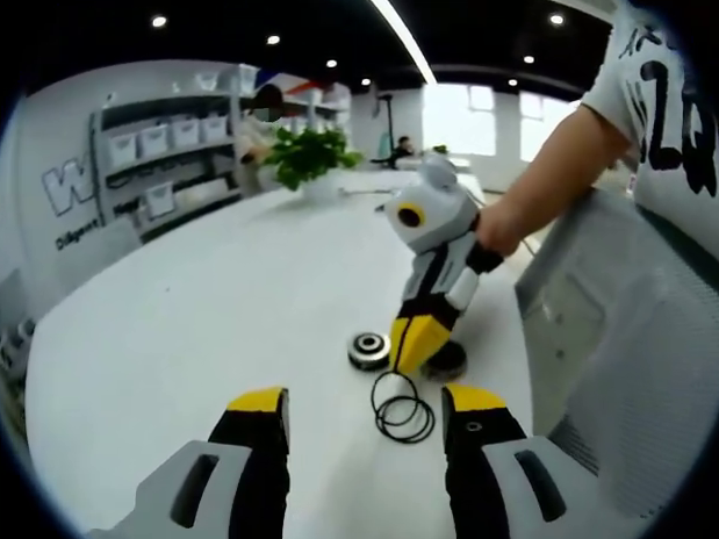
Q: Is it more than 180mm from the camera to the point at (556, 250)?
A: yes
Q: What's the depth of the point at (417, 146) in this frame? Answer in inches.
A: 181.1
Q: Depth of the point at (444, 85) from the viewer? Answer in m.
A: 3.873
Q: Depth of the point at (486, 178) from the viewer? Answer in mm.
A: 4385
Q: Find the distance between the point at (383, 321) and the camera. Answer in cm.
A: 29.0
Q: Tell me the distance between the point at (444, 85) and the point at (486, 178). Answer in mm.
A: 2191
